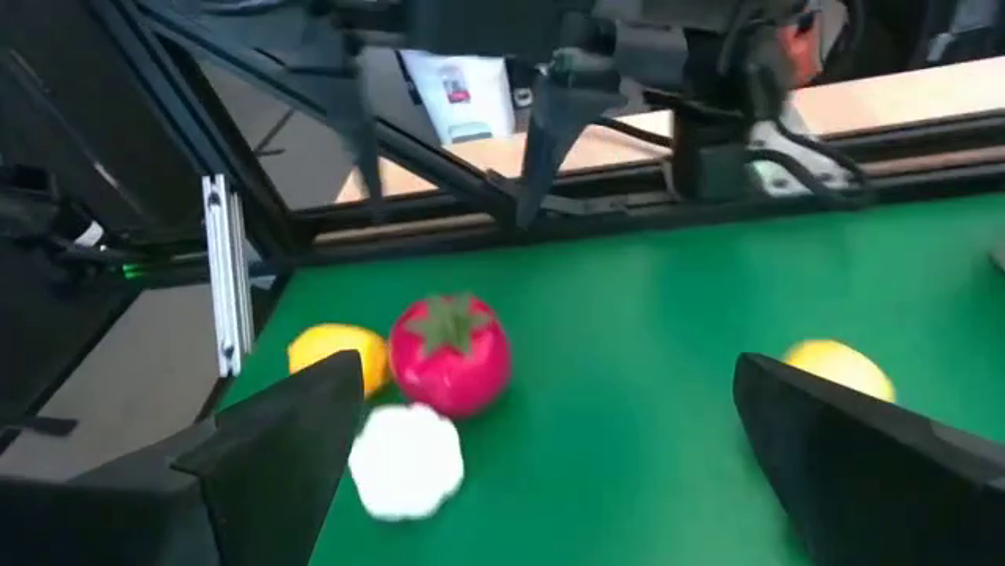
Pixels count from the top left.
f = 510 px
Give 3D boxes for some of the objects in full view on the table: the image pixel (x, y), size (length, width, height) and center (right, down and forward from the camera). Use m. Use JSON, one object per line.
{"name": "red tomato", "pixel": [451, 356], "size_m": [0.061, 0.050, 0.067], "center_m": [-0.025, 0.052, 0.287]}

